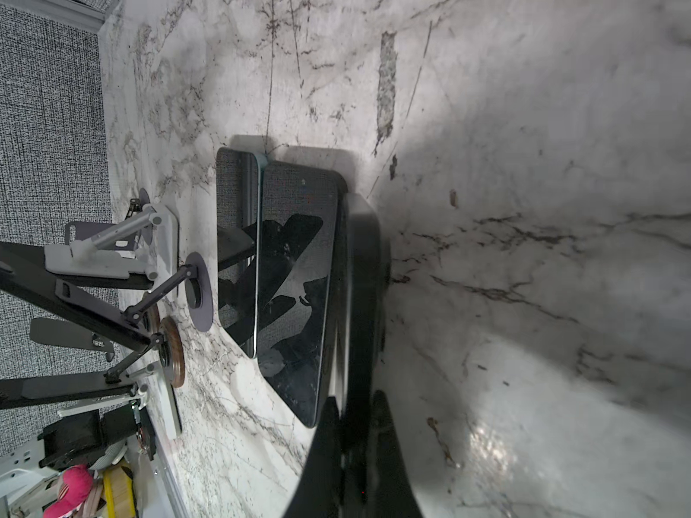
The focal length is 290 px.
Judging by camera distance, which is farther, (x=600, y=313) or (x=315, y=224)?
(x=315, y=224)

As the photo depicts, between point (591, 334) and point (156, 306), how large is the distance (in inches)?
21.14

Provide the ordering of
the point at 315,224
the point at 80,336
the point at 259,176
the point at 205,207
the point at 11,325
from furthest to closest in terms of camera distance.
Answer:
the point at 11,325, the point at 80,336, the point at 205,207, the point at 259,176, the point at 315,224

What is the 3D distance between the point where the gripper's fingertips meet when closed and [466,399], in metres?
0.05

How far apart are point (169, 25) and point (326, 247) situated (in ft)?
1.06

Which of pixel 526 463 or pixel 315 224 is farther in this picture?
pixel 315 224

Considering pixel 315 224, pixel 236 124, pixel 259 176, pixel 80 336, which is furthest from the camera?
pixel 80 336

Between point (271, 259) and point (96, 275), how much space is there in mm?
249

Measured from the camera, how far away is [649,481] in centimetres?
8.2

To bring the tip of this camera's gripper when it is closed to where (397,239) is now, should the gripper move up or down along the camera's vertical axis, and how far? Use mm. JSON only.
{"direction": "up", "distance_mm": 55}

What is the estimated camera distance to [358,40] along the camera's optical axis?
0.426 ft

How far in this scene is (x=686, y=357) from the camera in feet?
0.24

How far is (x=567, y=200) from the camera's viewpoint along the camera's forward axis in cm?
8.5

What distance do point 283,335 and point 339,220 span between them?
88 millimetres

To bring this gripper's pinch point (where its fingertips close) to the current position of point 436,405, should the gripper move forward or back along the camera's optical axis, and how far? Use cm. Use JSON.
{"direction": "forward", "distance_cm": 2.8}

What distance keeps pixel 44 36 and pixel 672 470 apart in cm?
102.6

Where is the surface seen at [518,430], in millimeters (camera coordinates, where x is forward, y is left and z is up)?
(103, -60, -56)

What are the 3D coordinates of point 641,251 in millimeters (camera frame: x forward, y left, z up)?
(76, -77, 2)

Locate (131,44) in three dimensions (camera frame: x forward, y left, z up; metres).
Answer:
(0.414, 0.318, 0.299)

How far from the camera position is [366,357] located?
7.0cm

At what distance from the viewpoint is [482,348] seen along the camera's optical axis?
0.11 m

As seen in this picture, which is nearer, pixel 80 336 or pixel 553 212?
pixel 553 212

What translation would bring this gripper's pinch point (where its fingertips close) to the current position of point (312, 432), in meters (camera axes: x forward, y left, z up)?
(0.098, 0.020, -0.059)

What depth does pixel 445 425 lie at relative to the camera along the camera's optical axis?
4.84 inches

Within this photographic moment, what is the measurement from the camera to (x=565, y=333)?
0.09 metres

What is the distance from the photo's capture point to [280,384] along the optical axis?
201mm

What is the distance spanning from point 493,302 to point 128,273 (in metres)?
0.39
